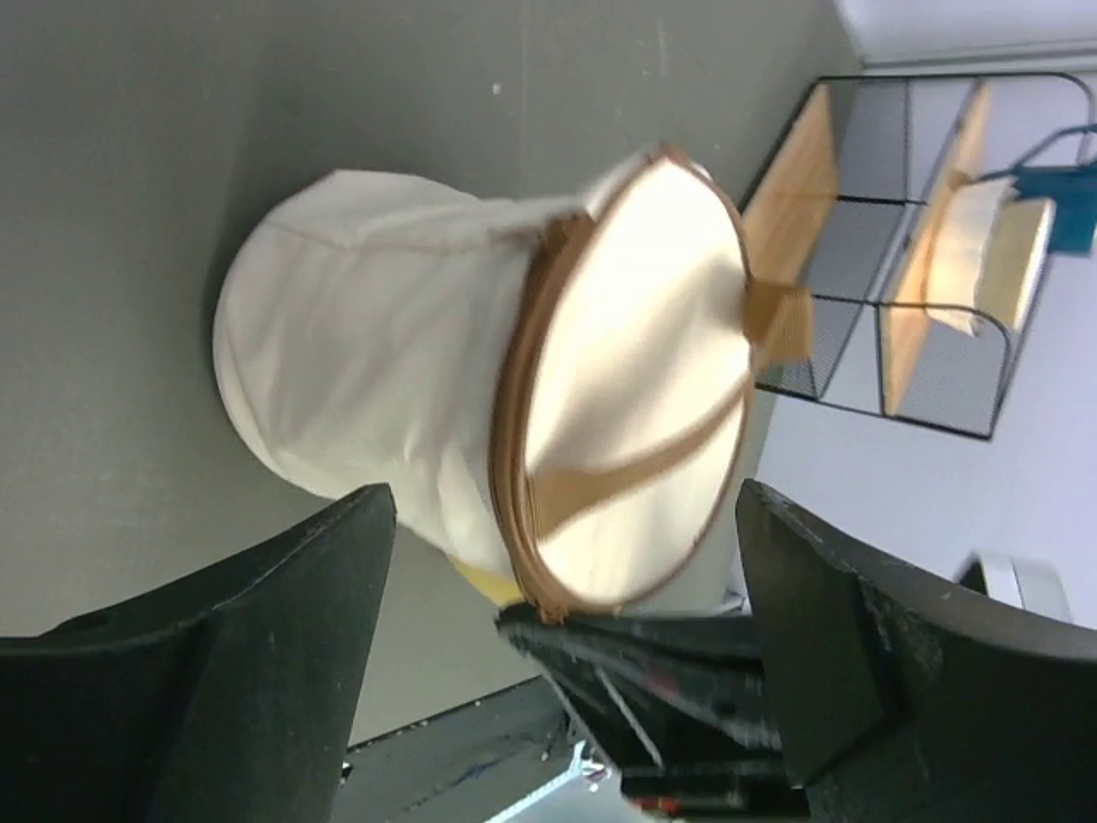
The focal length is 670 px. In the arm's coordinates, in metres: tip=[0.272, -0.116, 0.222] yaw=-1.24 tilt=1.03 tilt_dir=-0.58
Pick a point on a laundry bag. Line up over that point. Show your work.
Laundry bag: pixel (395, 345)
Spot straight below the gripper: (159, 367)
Gap right in the image ≈ 0.030 m
Gap up in the image ≈ 0.018 m
Image right, in the arm's axes = (cos(yaw), sin(yaw)) = (cos(-1.24), sin(-1.24)) = (0.325, -0.946)
Image up, in the arm's axes = (-sin(yaw), cos(yaw)) = (0.946, 0.325)
Move = gap right × image right + gap up × image up = 0.030 × (0.325, -0.946) + 0.018 × (0.946, 0.325) = (0.027, -0.023) m
Goal = tip + move = (0.272, -0.116) + (0.027, -0.023) = (0.299, -0.139) m
Distance to move = √(0.027² + (-0.023)²) = 0.035 m
Already lined up (within 0.02 m)? 0.035 ≥ 0.02, so no
